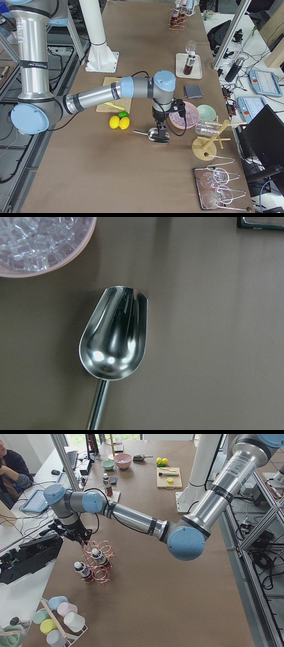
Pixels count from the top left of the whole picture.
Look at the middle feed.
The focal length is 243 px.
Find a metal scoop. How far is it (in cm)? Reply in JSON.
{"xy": [115, 335], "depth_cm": 38.1}
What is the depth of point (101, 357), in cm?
37.2
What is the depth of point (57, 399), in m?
0.395
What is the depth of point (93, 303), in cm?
40.3
